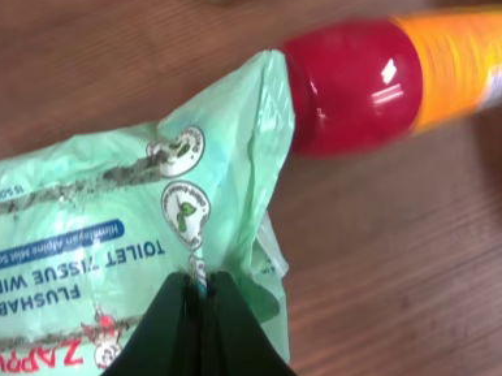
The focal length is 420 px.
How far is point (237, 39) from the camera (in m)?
0.23
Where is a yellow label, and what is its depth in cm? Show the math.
Pixel: (476, 46)
Edges: (462, 12), (481, 108)
Apparent size = √((481 - 462)² + (108 - 12)²) = 98 px
Physical size ≈ 4.5 cm
Distance = focal length · physical size / apparent size = 420 · 4.5 / 98 = 19.3 cm
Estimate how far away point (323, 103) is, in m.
0.18
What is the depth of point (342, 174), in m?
0.23
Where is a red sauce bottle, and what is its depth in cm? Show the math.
Pixel: (392, 74)
Edges: (427, 13), (442, 122)
Apparent size = √((442 - 427)² + (122 - 13)²) = 110 px
Physical size ≈ 4.9 cm
Distance = focal length · physical size / apparent size = 420 · 4.9 / 110 = 18.7 cm
